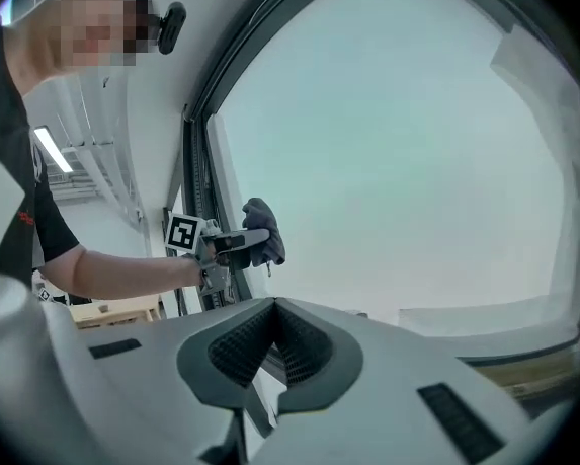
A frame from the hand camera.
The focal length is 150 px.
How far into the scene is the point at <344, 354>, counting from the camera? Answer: About 2.0 inches
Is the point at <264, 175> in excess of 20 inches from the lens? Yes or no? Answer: No
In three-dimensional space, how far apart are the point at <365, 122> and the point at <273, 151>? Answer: About 8.7 inches
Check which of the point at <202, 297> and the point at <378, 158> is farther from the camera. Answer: The point at <202, 297>
